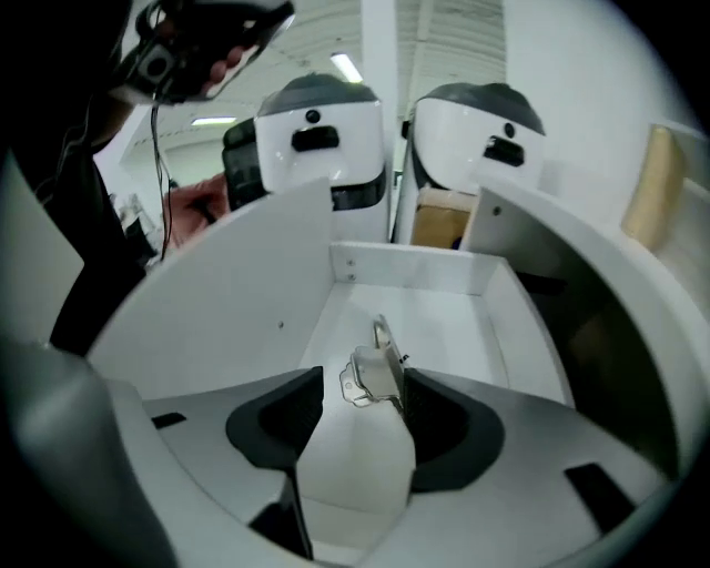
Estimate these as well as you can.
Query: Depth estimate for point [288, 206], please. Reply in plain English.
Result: By my estimate, point [288, 206] is 168 mm from the camera.
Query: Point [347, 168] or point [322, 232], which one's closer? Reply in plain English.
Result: Measured from the camera, the closer of point [322, 232] and point [347, 168] is point [322, 232].
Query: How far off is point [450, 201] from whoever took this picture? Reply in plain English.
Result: Point [450, 201] is at a depth of 351 mm.
